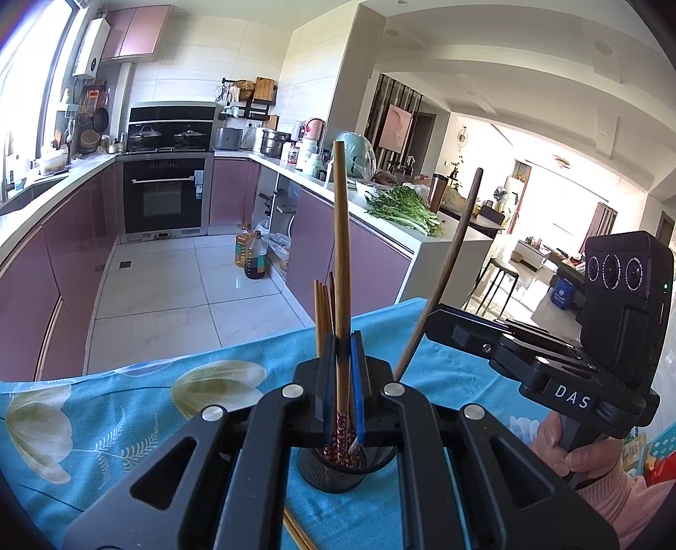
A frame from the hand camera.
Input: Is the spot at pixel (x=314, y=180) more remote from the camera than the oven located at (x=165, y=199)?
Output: No
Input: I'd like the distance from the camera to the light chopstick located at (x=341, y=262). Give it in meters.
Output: 0.12
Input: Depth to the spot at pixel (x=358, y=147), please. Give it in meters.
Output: 1.53
